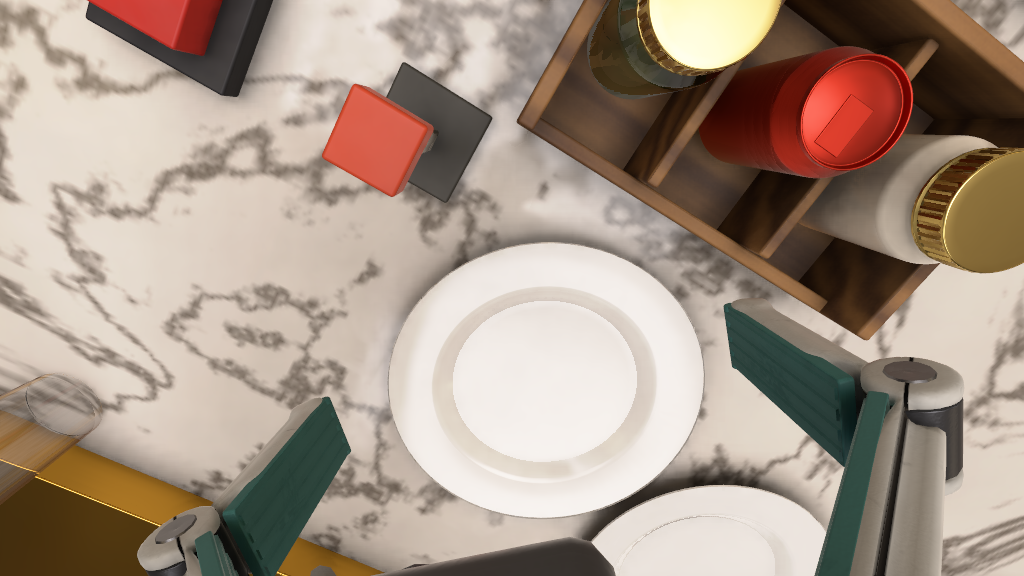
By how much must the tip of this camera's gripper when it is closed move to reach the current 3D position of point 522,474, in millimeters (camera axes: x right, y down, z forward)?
(4, 134, 248)

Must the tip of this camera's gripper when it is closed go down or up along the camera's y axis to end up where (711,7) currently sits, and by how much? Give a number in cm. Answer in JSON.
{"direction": "up", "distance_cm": 14.6}

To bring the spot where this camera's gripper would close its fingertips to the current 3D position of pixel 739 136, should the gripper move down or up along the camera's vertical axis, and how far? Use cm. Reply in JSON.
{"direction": "up", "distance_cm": 11.8}

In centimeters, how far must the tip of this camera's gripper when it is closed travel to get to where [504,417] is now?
25.0

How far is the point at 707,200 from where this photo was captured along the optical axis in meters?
0.34

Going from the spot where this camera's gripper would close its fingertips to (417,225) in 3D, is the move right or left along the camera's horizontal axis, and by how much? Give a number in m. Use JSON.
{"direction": "left", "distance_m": 0.078}

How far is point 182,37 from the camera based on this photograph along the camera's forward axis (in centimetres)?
27.1

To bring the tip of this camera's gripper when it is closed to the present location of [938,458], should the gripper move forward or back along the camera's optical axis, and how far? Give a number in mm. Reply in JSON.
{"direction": "back", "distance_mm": 83}

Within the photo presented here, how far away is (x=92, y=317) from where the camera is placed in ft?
1.25

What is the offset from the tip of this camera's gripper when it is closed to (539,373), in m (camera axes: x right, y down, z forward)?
(0.018, 0.039, 0.222)

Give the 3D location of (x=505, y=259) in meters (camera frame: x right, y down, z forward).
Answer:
(-0.005, -0.021, 0.344)

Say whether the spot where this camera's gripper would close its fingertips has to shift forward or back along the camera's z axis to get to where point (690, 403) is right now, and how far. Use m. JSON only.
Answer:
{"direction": "forward", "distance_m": 0.216}

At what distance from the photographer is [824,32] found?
0.991ft

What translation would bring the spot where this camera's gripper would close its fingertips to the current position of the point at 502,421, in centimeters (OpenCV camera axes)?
(-1.4, 8.4, 23.8)

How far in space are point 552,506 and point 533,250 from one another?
0.793 ft

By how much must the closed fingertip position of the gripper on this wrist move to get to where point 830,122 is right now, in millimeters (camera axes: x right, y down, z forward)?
(140, -109, 42)

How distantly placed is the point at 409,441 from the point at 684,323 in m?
0.25

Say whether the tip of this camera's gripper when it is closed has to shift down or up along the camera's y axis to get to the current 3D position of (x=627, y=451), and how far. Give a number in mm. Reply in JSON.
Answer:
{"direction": "down", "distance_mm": 109}

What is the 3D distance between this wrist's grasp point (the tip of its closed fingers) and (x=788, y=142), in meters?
0.17

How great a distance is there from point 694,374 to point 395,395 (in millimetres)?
245
